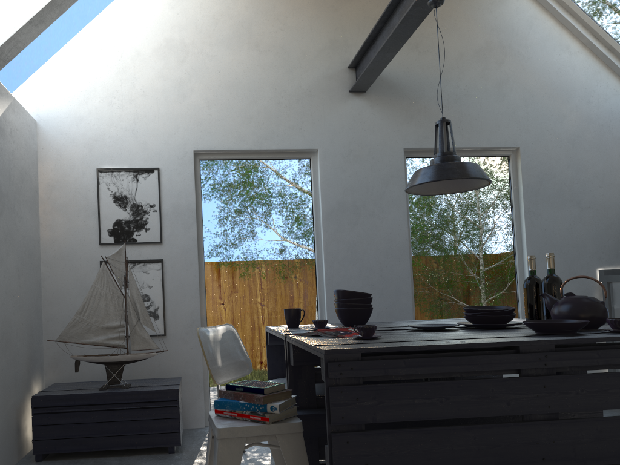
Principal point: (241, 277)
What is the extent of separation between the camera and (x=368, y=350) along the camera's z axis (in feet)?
5.85

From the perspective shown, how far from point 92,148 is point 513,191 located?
3394 millimetres

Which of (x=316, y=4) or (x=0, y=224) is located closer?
(x=0, y=224)

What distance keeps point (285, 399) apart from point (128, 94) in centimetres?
293

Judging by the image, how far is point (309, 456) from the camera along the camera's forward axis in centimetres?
250

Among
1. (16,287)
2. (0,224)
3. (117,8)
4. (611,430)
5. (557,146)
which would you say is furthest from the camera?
(557,146)

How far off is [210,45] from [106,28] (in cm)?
80

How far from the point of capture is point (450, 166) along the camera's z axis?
2626 mm

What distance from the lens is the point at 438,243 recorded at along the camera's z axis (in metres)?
4.31

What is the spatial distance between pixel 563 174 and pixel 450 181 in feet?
6.74

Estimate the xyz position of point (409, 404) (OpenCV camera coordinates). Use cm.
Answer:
(55, 43, 178)

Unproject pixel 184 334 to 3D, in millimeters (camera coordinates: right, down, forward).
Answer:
(-458, 432, 4029)

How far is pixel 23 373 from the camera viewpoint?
3.47 m

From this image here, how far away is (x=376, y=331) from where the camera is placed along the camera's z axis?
2.54m

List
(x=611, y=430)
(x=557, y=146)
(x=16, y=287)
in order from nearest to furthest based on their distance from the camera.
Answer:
(x=611, y=430) → (x=16, y=287) → (x=557, y=146)

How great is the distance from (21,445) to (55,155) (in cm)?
209

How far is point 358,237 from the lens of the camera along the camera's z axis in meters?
4.18

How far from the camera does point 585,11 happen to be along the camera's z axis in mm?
4273

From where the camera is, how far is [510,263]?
4.35m

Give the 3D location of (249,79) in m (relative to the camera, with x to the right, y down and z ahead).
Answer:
(0.06, -1.55, 4.15)

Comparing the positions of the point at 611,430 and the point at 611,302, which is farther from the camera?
the point at 611,302

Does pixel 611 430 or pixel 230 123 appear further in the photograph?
pixel 230 123

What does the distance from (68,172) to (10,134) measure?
626 millimetres
